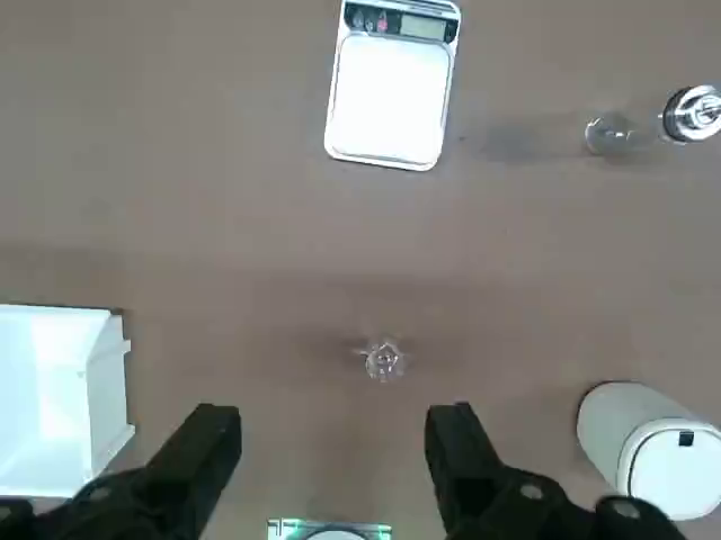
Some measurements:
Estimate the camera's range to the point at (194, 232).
That's 60.1 centimetres.
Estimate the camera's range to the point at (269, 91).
That's 56.5 centimetres.
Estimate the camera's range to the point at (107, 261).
That's 60.8 centimetres.
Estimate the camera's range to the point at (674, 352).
That's 64.3 centimetres.
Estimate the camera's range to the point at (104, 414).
That's 57.3 centimetres.
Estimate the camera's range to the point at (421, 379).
That's 64.8 centimetres.
